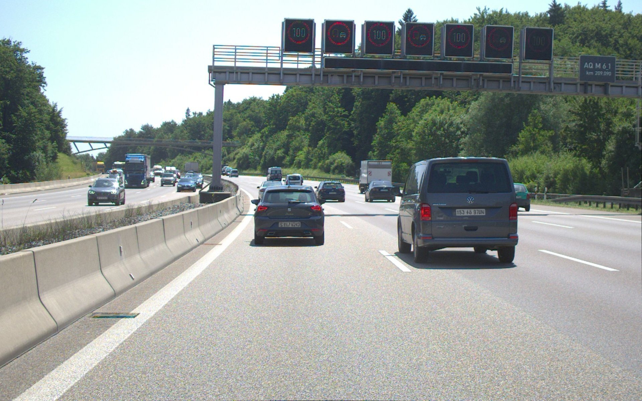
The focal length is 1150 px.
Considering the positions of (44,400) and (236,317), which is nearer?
(44,400)

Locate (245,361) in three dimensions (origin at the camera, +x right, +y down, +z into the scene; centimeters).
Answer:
(-62, 139, 974)

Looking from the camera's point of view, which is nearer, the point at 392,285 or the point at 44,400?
the point at 44,400

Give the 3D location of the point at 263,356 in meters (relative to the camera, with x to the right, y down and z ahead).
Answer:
(-0.48, 1.39, 10.04)

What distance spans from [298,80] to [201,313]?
137ft

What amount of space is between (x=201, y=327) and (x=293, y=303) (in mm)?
2527

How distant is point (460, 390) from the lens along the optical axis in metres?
8.45

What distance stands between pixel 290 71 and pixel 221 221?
22.4 metres

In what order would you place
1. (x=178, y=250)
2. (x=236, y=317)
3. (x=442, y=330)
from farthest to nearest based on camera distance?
(x=178, y=250) > (x=236, y=317) > (x=442, y=330)

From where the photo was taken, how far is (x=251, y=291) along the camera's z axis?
1592cm

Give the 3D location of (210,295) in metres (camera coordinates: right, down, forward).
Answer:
(-1.44, 1.31, 15.23)

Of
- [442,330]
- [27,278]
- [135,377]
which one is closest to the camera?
[135,377]

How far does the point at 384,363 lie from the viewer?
9641mm

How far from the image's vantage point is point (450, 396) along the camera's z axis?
810 centimetres

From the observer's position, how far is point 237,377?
30.0ft

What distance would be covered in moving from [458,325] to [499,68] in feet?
142

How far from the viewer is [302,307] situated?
1389 cm

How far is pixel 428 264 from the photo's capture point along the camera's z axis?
21.0 metres

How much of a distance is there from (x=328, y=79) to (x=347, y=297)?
40038mm

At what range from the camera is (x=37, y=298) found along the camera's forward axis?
11026 millimetres

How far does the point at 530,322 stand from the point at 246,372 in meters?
4.36

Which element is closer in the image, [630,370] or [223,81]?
[630,370]

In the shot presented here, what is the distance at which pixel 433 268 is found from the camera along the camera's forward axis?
19.8 meters
